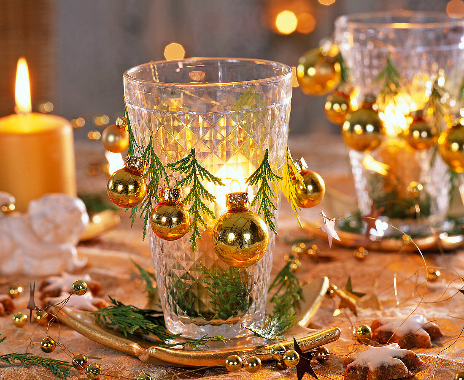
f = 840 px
Which is at a greater distance from the camera, pixel (381, 203) or the crystal glass tumbler at (228, 153)?
A) the crystal glass tumbler at (228, 153)
B) pixel (381, 203)
B
How far into the scene is pixel (210, 179), counting from the camera?
A) 223 millimetres
B) 427 millimetres
B
Depth check: which is nearer the camera, the glass rim at (211, 84) or pixel (381, 187)?
A) the glass rim at (211, 84)
B) pixel (381, 187)
A
So how far away from us is the gold serving tray at (215, 349) in this picture?
A) 253 millimetres
B) 437 millimetres
C) 146 millimetres
B
What's the depth of the cedar sprig at (195, 191) in this frame?
A) 780 millimetres
B) 427 millimetres
B
What's the range from the camera to pixel (307, 82)?
A) 1227 millimetres
B) 622 millimetres
B
How far apart, point to point, are the cedar sprig at (195, 191) and the gold serving tray at (215, 349)?
A) 144 millimetres
B) 83 millimetres
B
